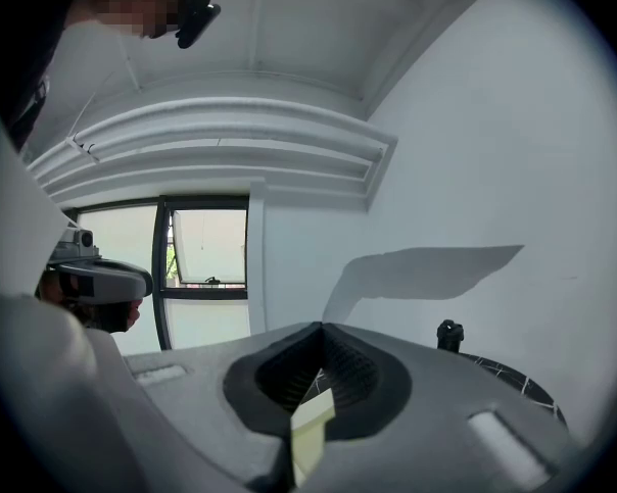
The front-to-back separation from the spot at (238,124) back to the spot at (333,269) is 43 centimetres.
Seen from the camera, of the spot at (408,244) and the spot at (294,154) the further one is the spot at (294,154).
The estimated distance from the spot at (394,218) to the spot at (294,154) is 100 centimetres.
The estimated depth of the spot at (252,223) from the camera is 115 centimetres.
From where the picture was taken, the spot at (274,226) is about 122 centimetres away.
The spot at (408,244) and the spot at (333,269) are 62 centimetres apart.
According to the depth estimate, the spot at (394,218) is 108 centimetres from the camera.
